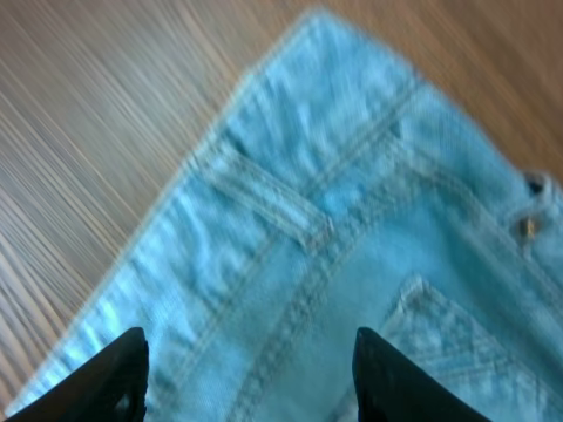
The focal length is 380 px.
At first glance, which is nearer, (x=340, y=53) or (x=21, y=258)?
(x=21, y=258)

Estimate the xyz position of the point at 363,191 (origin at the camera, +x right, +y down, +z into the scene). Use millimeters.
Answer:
(40, -10, 194)

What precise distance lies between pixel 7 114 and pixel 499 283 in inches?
10.06

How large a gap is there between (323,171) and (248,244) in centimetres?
5.2

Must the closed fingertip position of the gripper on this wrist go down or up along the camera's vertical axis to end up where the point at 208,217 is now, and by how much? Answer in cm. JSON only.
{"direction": "up", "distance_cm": 3.1}

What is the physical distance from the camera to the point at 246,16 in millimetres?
187

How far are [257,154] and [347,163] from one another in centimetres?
4.5

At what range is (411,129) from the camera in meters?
0.199

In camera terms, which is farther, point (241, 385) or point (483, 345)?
point (483, 345)

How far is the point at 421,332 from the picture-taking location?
0.196 meters

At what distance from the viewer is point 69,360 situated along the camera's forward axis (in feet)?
0.549

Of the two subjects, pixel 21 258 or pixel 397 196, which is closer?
pixel 21 258

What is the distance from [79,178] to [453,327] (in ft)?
0.649

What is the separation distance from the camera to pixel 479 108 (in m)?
0.206

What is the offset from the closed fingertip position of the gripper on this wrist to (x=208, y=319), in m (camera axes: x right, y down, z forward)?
(-0.027, 0.017, 0.083)

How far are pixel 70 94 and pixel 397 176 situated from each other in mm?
163

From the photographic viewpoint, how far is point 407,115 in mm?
199

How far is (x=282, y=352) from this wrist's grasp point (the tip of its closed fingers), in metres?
0.095

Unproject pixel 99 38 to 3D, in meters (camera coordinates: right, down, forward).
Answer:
(-0.087, -0.082, 0.175)

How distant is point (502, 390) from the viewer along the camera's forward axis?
202 millimetres

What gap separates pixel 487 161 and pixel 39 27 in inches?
9.14

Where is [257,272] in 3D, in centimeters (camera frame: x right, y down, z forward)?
(-1.2, 3.0, 18.3)

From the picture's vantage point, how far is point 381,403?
0.256ft

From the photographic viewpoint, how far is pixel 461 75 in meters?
0.205

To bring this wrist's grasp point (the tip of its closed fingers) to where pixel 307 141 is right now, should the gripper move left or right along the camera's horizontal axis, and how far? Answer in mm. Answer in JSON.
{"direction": "right", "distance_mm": 21}
